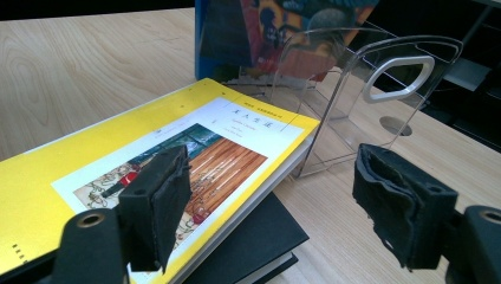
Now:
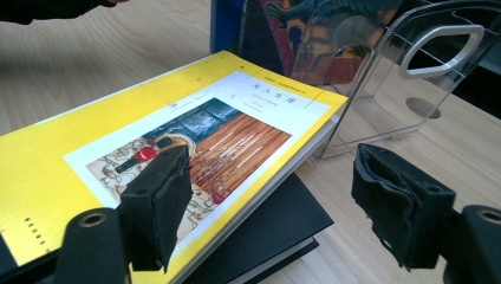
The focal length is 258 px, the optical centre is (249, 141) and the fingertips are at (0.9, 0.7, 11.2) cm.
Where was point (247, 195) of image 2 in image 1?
[226, 215]
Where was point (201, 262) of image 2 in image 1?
[186, 277]
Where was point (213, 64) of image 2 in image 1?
[196, 91]
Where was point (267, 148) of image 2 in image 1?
[245, 170]
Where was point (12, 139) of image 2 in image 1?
[2, 168]
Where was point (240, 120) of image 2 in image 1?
[220, 144]
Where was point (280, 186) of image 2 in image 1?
[260, 204]
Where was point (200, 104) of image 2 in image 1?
[183, 130]
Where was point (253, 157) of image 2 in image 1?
[231, 180]
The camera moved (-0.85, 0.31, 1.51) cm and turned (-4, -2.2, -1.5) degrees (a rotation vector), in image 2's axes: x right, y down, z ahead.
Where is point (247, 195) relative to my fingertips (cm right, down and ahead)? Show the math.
In image 1: (226, 215)
Lens distortion: small, but the parallax is too slight for a reliable depth
Estimated depth ≈ 15.0 cm
Right of the camera = (x - centre x) × depth / focal length = (247 - 249) × 15.0 / 258 = -0.1 cm
Down from the camera = (y - centre y) × depth / focal length = (195 - 141) × 15.0 / 258 = 3.1 cm
From the fingertips = (right, down, depth) - fingertips = (-0.1, 3.1, 15.0) - (0.9, 0.7, 11.2) = (-1.0, 2.4, 3.8) cm
Between the fingers? no
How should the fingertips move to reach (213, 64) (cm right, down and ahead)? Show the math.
In image 1: (196, 91)
Lens distortion: small
Corrected for the turn = (196, 91) rotated by (4, 2.2, 1.5) degrees = (207, 71)
Shift in y = 71 - 64 = 7 px, too small to triangulate
Estimated depth ≈ 25.4 cm
Right of the camera = (x - centre x) × depth / focal length = (213 - 249) × 25.4 / 258 = -3.5 cm
Down from the camera = (y - centre y) × depth / focal length = (64 - 141) × 25.4 / 258 = -7.6 cm
From the fingertips = (right, down, depth) - fingertips = (-3.5, -7.6, 25.4) - (0.9, 0.7, 11.2) = (-4.4, -8.3, 14.2) cm
Between the fingers? no
